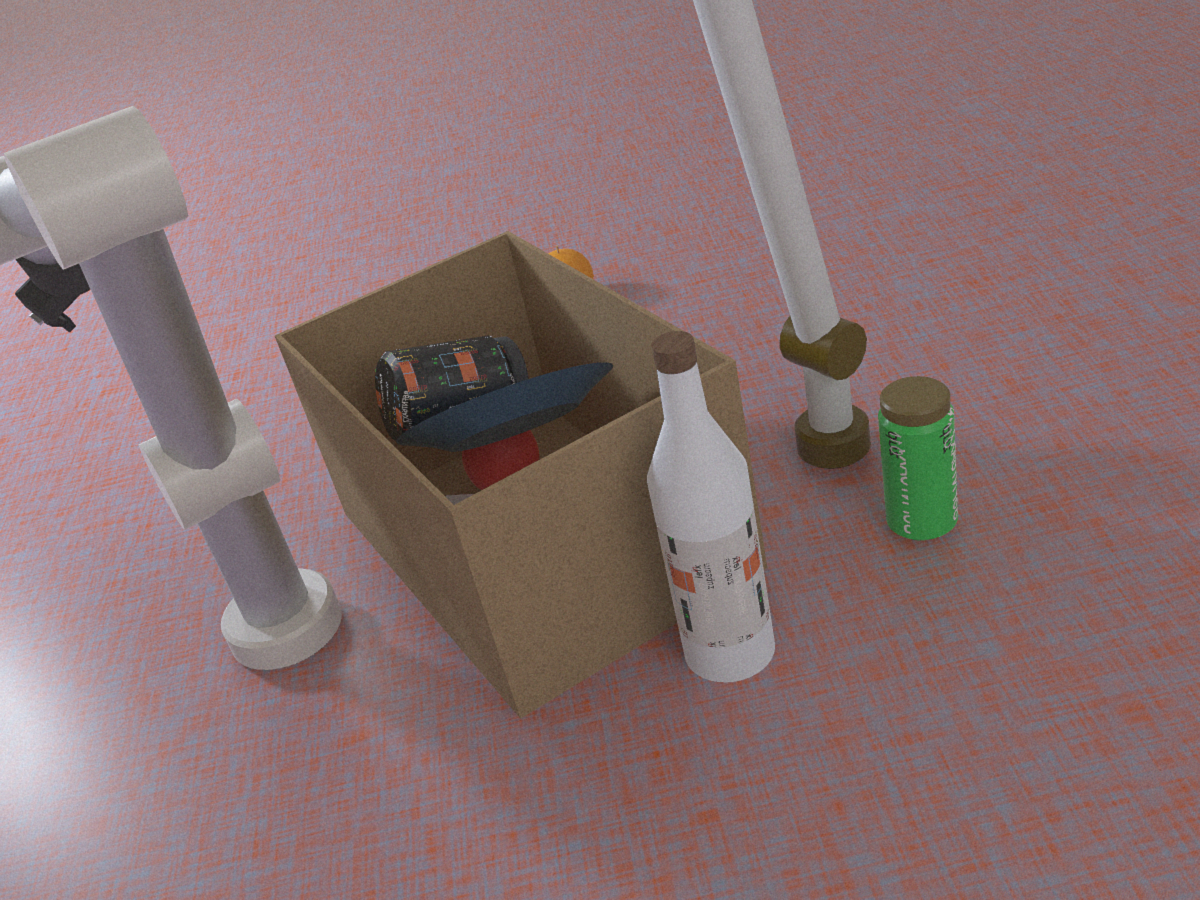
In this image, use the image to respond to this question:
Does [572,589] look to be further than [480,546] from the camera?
Yes

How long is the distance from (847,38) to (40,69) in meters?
2.096

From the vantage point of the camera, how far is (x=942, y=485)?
1.063 meters

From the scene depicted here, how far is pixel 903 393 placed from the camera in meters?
1.046

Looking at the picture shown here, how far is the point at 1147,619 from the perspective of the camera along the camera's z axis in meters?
0.978

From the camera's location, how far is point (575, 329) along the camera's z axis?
122.5 cm

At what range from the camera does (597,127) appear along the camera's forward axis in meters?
2.069

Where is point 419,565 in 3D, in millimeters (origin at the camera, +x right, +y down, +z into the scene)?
(-158, 101, 1089)

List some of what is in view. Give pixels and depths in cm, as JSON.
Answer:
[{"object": "bottle", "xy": [707, 527], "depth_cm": 91.7}]

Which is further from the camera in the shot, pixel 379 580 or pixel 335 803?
pixel 379 580

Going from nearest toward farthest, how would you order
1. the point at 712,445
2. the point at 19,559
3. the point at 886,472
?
the point at 712,445, the point at 886,472, the point at 19,559

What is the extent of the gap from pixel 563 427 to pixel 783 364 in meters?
0.253

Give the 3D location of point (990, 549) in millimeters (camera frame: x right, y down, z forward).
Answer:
(337, 86, 1076)

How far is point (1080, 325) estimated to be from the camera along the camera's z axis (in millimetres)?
1326

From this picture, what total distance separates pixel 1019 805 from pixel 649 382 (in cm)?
47.7

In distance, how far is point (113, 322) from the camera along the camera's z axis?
0.891 m

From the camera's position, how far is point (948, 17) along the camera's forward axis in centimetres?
217.1

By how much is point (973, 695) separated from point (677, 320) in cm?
67.6
